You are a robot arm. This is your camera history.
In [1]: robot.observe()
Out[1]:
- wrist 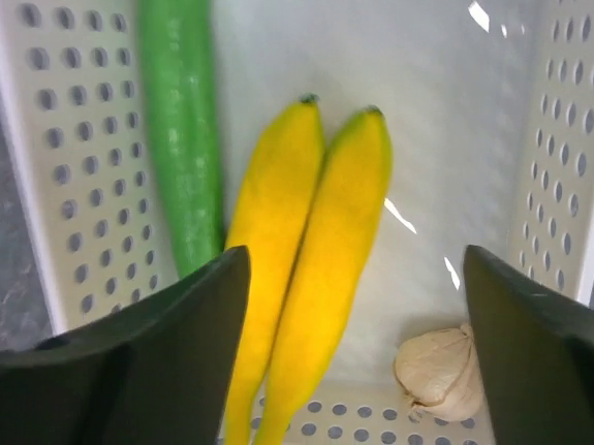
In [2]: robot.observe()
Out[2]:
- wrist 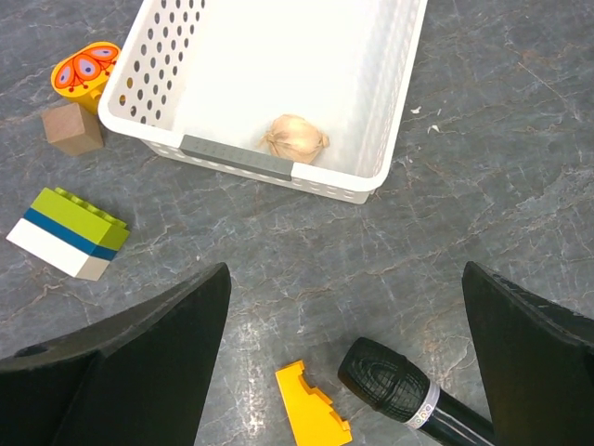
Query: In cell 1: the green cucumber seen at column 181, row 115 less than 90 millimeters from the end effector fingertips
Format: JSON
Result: {"estimate": false}
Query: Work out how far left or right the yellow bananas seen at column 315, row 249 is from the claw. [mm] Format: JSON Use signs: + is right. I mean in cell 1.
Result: {"right_mm": -18}
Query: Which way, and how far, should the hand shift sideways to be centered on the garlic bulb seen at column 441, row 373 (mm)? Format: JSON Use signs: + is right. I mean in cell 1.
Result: {"right_mm": 42}
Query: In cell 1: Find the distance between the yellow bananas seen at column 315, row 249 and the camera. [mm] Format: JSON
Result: {"estimate_mm": 195}
